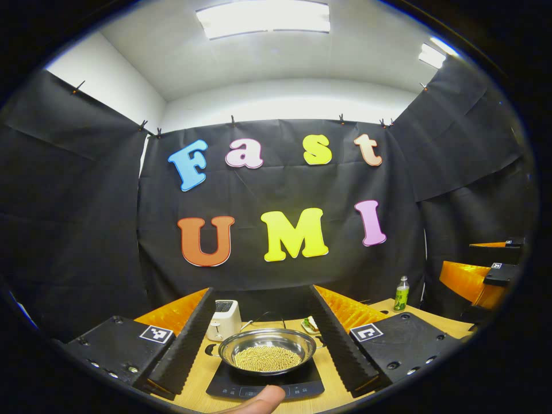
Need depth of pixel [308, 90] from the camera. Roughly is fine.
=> 174 centimetres
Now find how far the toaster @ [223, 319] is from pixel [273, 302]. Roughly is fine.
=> 36 centimetres
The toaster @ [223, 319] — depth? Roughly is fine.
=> 51 centimetres
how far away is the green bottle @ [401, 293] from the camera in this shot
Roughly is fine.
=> 57 centimetres
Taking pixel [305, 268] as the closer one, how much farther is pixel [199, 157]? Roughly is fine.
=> 16 centimetres
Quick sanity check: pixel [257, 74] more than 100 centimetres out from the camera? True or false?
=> True
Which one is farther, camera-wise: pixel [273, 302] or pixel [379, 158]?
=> Pixel [379, 158]
